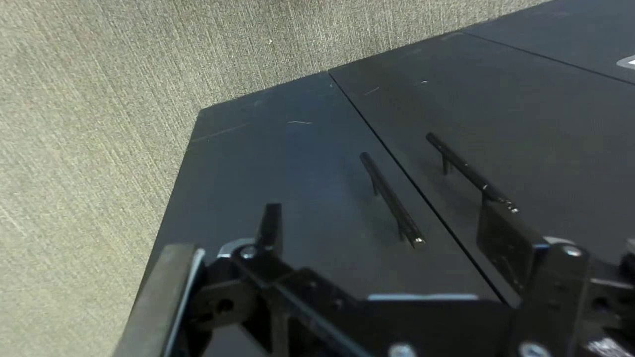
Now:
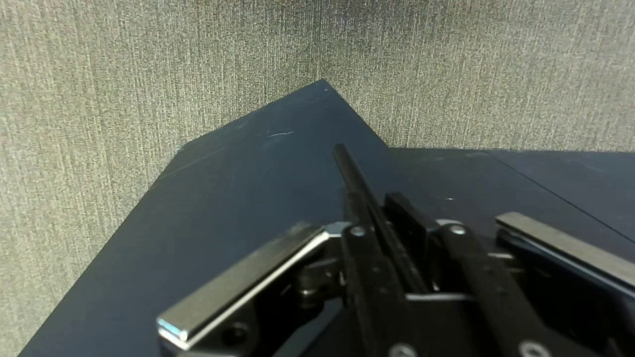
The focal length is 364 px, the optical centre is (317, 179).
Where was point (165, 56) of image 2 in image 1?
[157, 39]
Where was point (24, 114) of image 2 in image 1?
[66, 126]
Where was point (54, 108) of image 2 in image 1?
[87, 114]
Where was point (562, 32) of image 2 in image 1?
out of view
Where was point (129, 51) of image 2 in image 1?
[127, 45]
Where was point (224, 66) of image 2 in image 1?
[208, 31]
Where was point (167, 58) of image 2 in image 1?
[159, 40]
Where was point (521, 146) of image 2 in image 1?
[498, 13]
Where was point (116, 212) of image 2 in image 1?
[167, 184]
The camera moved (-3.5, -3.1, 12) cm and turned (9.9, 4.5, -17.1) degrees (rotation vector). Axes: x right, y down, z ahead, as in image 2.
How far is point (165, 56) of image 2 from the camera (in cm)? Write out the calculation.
Same point in image 1: (157, 39)
Lens distortion: small
With the camera's turn undone = (157, 39) rotated by (-9.9, -4.5, 17.1) degrees = (171, 60)
Parallax in x = 171 - 165 = 6 px, too small to triangulate
Depth: about 75.5 cm
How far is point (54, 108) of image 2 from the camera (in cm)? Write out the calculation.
Same point in image 1: (87, 114)
Lens distortion: small
With the camera's turn undone = (87, 114) rotated by (-9.9, -4.5, 17.1) degrees = (75, 105)
Parallax in x = 75 - 54 = 21 px
Pixels from centre = 75 - 317 = -242 px
Depth = (focal length * move right - pixels from centre * move ahead) / parallax = (364 * (-3.5) - (-242) * 12) / 21 = (-1274 - (-2904)) / 21 = 1630 / 21 = 77.6 cm
